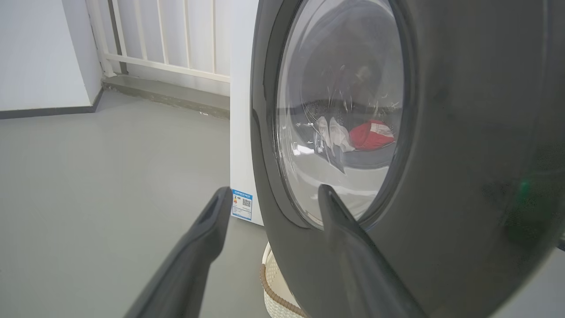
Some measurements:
Let me know the depth of the spot at (144, 263). (in millimetres) A rough figure will do.
=> 510 mm.
Which is the far one, the spot at (94, 284) or the spot at (239, 229)?
=> The spot at (239, 229).
Quick one: depth of the spot at (171, 235), in millimetres? A rough figure will do.
=> 574 mm.
I'd like the distance from the camera to the spot at (99, 251). (in millimetres) A rough figure will do.
=> 504 mm.
What distance separates the spot at (144, 263) from the spot at (171, 235), in millimetres? A rough figure will do.
=> 89 mm.
Please estimate how far the spot at (239, 229) lies from the spot at (94, 284). (in millimetres) A rough figure will do.
=> 361 mm.
Find the real distance, not the image one, between the spot at (111, 305) and the spot at (99, 251). (in millimetres) A rough figure will do.
=> 143 mm.
